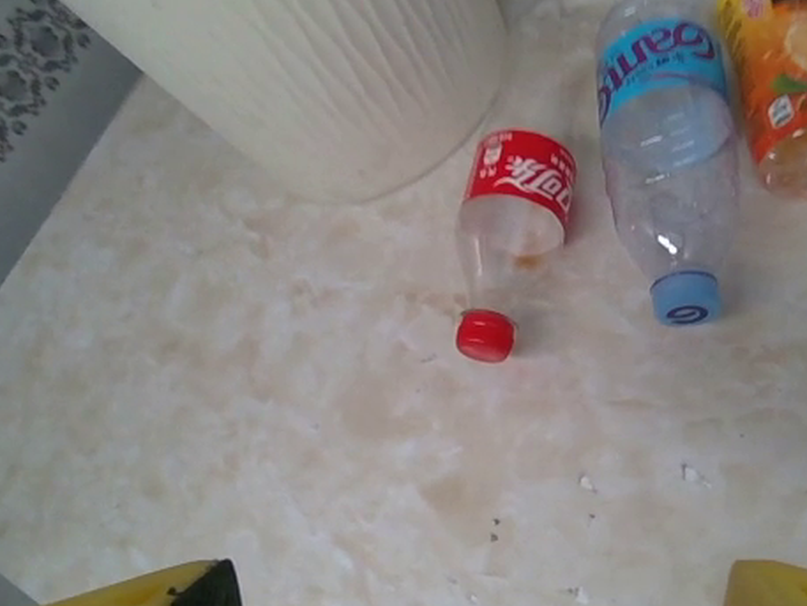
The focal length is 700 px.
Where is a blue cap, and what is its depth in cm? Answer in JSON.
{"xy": [686, 297], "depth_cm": 32.7}
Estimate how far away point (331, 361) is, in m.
0.453
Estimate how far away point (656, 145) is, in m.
0.353
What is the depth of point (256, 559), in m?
0.409
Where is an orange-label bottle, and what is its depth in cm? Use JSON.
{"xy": [800, 76], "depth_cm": 33.3}
